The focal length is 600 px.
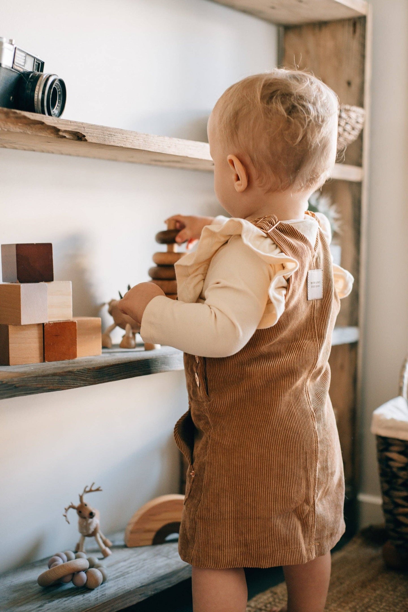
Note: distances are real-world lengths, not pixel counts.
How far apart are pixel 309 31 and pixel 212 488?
1.37 m

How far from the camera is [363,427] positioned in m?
1.81

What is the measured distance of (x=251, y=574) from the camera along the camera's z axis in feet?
4.91

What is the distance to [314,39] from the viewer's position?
1.72 m

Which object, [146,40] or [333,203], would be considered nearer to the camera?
[146,40]

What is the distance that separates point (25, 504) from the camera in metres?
1.26

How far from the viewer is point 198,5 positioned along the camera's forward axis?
1515mm

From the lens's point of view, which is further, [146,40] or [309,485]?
[146,40]

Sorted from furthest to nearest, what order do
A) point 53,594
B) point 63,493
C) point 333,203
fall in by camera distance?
1. point 333,203
2. point 63,493
3. point 53,594

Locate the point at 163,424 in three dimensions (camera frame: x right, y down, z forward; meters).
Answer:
(-0.11, 0.31, 1.54)

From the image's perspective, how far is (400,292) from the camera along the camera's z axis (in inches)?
68.4

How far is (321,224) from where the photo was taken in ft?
3.61

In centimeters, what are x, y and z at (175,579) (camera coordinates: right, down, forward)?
(-6, 56, 122)

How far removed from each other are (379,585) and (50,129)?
1291 mm

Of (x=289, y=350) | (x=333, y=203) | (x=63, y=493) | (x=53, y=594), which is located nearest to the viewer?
(x=289, y=350)

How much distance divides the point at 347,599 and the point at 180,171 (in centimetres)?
111

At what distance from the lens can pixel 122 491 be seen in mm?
1455

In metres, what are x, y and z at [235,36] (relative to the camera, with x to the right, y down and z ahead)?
(0.08, -0.73, 1.62)

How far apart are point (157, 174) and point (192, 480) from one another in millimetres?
788

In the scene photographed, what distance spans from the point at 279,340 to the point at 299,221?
183 mm

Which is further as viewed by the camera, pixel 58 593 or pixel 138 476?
pixel 138 476

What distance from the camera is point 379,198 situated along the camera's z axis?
1.75 meters

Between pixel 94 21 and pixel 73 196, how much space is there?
0.37 meters
